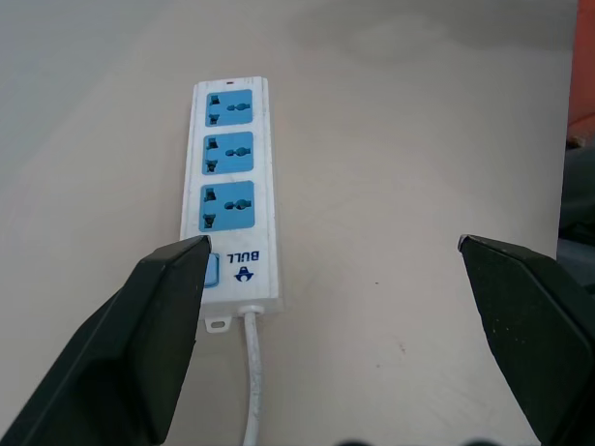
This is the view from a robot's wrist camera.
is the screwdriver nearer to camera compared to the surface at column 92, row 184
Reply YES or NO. I'd need a view that shows the screwdriver, and this one doesn't.
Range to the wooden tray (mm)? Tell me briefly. This image doesn't seem to have a wooden tray in it.
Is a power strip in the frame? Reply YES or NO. YES
